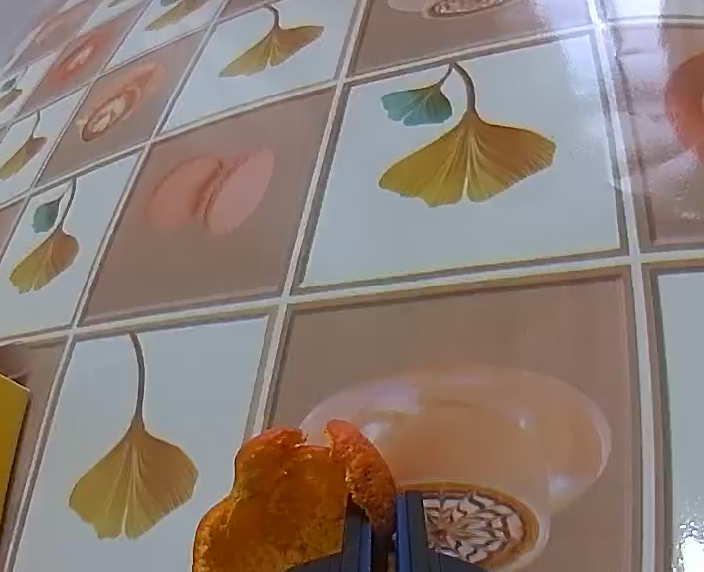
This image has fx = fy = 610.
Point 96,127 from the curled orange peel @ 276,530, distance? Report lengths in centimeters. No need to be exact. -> 28 centimetres
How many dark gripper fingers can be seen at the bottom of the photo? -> Two
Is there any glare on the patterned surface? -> Yes, shiny patches of reflected light show on the right side of the surface.
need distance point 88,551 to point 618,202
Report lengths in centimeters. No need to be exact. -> 18 centimetres
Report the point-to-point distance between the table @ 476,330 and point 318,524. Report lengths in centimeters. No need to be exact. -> 6 centimetres
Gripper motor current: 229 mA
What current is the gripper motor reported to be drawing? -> The gripper motor is drawing 229 mA.
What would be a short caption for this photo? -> Gripper at an orange peel on a patterned tablecloth
